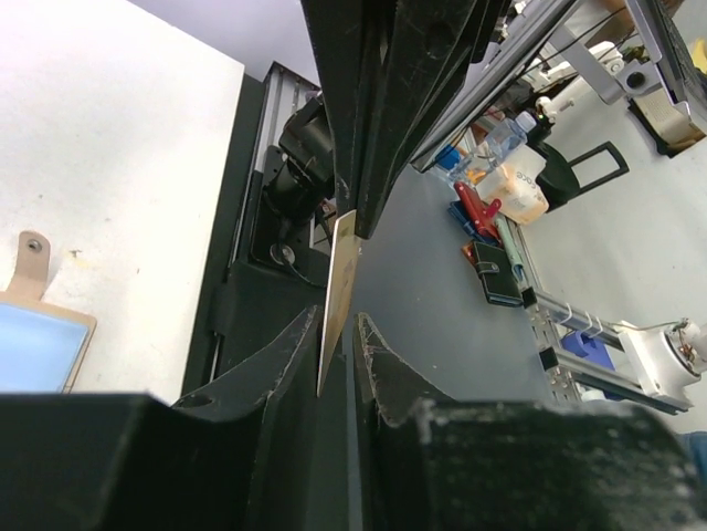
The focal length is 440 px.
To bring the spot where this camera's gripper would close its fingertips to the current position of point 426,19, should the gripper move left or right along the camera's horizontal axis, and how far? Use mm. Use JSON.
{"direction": "right", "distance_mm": 25}

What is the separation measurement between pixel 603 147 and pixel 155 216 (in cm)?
209.3

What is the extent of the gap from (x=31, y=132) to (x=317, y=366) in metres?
0.414

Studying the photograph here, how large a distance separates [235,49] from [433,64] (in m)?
0.648

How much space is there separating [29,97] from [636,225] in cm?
252.5

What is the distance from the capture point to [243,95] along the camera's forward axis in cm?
61.9

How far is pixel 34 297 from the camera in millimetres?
320

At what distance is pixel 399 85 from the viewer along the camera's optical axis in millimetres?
127

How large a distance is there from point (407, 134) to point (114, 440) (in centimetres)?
12.5

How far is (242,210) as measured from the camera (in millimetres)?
496

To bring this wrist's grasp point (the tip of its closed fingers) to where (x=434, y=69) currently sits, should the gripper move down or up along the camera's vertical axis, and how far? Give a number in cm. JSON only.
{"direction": "up", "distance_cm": 7.3}

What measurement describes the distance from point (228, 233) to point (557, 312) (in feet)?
1.964

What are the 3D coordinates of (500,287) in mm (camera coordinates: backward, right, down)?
(-686, 237, 26)

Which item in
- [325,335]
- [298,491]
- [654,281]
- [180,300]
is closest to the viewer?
[298,491]

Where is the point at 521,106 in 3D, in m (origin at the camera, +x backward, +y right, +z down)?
(-1.315, 0.521, -0.498)

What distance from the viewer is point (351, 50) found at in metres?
0.123

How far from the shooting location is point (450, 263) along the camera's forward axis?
68.8 centimetres

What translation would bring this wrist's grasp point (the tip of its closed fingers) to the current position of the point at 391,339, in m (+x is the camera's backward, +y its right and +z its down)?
(-0.370, 0.053, 0.065)

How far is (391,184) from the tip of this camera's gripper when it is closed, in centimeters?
5.3

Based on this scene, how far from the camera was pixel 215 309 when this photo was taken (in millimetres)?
411

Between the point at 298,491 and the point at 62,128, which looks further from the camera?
the point at 62,128

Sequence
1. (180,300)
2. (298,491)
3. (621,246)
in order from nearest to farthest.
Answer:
(298,491) → (180,300) → (621,246)

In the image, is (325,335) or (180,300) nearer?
(325,335)

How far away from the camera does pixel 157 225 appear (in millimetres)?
419

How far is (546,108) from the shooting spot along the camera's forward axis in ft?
4.295

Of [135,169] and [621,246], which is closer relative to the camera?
[135,169]

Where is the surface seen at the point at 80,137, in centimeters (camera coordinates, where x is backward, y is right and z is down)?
(-42.1, -26.6, -13.0)
